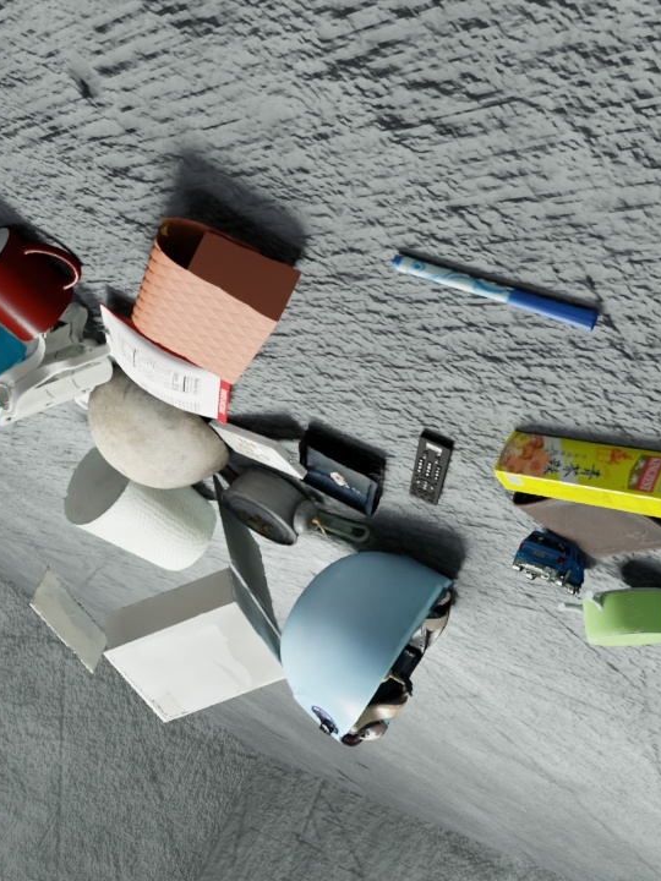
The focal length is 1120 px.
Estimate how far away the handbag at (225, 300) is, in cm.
89.3
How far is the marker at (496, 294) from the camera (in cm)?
74.0
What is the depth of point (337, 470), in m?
1.122
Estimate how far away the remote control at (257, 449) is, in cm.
117.3
